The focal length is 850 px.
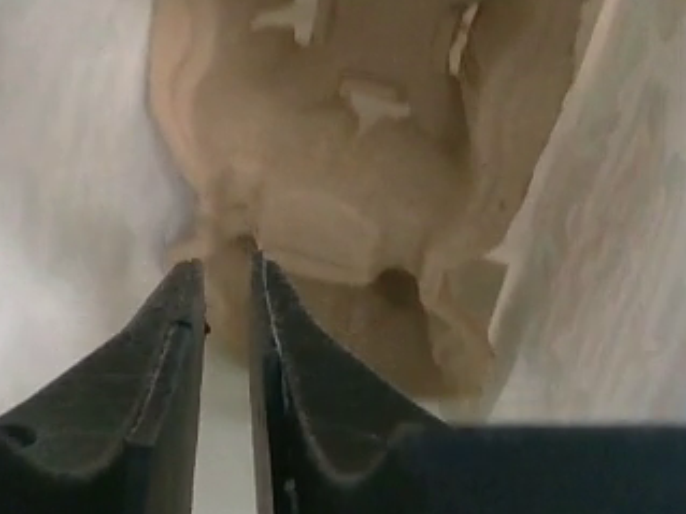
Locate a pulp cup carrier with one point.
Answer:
(373, 76)

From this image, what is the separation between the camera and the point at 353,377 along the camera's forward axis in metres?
0.09

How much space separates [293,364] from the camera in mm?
97

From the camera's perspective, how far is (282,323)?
111mm

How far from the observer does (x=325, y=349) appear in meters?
0.10

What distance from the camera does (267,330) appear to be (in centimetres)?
10.9

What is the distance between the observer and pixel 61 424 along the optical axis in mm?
76
